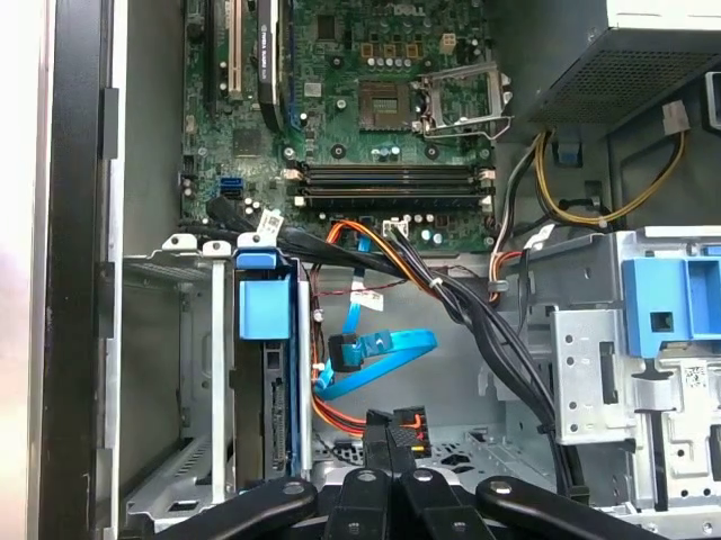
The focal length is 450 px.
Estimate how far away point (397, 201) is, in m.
0.330
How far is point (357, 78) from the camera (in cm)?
35.9
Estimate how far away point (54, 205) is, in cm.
18.0
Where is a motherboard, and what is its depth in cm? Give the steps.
Location: (356, 109)
Endpoints: (185, 116), (504, 128)
Size in pixels = √((504 - 185)² + (128 - 116)²) = 319 px
Real size ≈ 24.6 cm
Distance = focal length × real size / size in pixels = 450 × 24.6 / 319 = 34.7 cm
